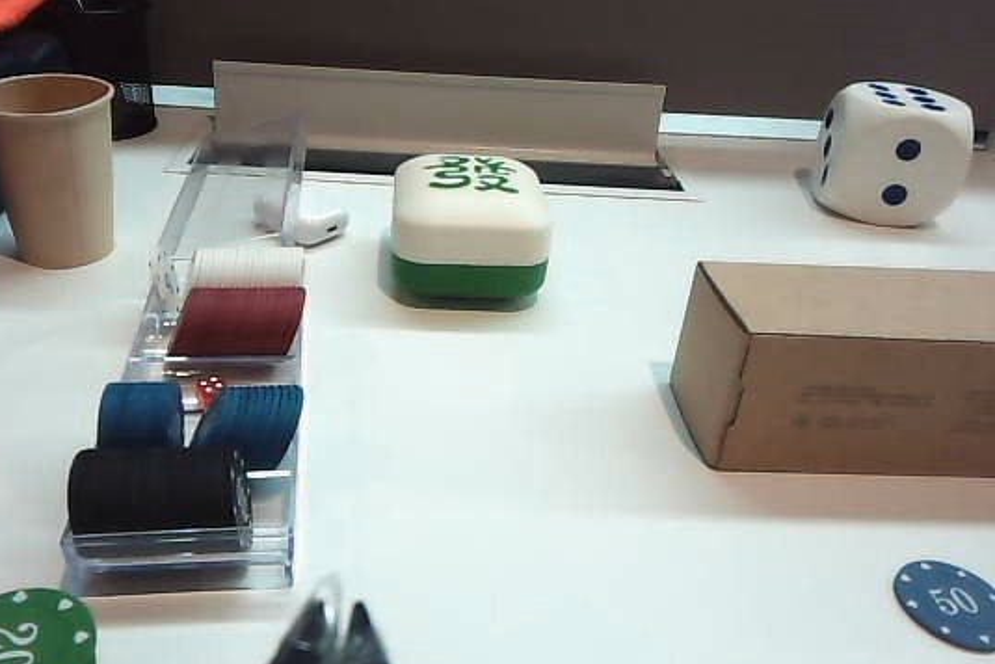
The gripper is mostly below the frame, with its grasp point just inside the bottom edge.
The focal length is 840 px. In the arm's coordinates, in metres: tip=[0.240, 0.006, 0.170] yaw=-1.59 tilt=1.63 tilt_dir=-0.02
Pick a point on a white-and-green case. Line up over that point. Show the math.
White-and-green case: at (469, 229)
Where the gripper would land: below the image
Error right in the image ≈ 0.035 m
Error up in the image ≈ 0.339 m
Image right, in the arm's axes = (cos(yaw), sin(yaw)) = (cos(-1.59), sin(-1.59)) = (-0.019, -1.000)
Image up, in the arm's axes = (-sin(yaw), cos(yaw)) = (1.000, -0.019)
Move = error right * image right + error up * image up = 0.035 * (-0.019, -1.000) + 0.339 * (1.000, -0.019) = (0.338, -0.041) m
Target = tip + move = (0.240, 0.006) + (0.338, -0.041) = (0.578, -0.035) m
Distance to move = sqrt(0.338^2 + (-0.041)^2) = 0.340 m
Lined up before moving (within 0.02 m)? 0.340 >= 0.02, so no
